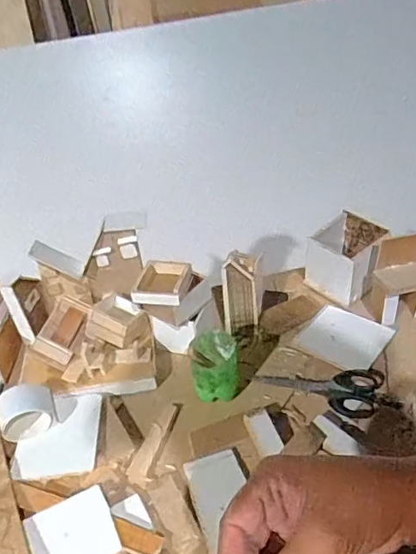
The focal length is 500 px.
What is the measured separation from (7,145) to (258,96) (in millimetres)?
590

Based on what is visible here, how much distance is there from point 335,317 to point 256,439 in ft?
0.72

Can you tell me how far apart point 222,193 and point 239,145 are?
14.3 cm

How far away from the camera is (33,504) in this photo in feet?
1.69

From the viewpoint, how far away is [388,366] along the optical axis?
624mm

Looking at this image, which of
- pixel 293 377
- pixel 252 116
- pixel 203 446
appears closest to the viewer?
pixel 203 446

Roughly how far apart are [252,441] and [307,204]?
892 millimetres

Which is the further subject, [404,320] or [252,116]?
[252,116]

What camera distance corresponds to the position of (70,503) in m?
0.51

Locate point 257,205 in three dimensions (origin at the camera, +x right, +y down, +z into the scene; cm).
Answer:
(12.6, -18.2, 129.1)

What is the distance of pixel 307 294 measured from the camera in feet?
2.46

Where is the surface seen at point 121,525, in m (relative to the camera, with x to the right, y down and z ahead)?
(-0.085, 0.242, 0.494)

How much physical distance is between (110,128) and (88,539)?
102.4 cm

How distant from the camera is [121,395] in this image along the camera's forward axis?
0.63 meters

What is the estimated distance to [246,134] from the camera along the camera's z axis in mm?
1173

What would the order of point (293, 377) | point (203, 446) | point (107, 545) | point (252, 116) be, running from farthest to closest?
1. point (252, 116)
2. point (293, 377)
3. point (203, 446)
4. point (107, 545)

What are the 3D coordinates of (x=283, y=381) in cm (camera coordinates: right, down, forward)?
(9.4, 13.0, 62.7)

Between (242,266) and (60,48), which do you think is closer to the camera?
(242,266)

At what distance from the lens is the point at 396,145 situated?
1.05 meters

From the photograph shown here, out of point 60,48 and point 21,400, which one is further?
point 60,48

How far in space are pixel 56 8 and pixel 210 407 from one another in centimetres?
115.3

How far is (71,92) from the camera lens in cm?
122.0

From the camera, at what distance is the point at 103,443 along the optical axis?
0.58 metres
